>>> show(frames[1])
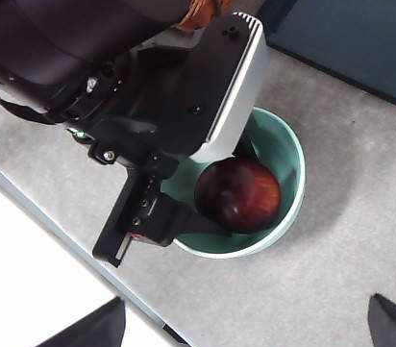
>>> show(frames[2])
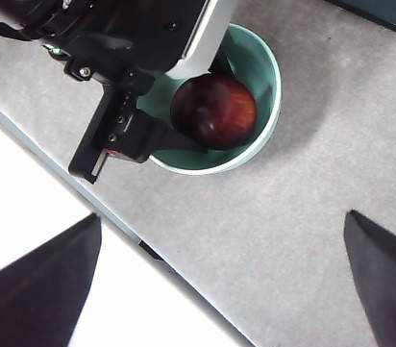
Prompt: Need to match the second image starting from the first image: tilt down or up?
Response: down

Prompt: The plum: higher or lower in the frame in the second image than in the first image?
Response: higher

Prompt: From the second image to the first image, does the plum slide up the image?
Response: no

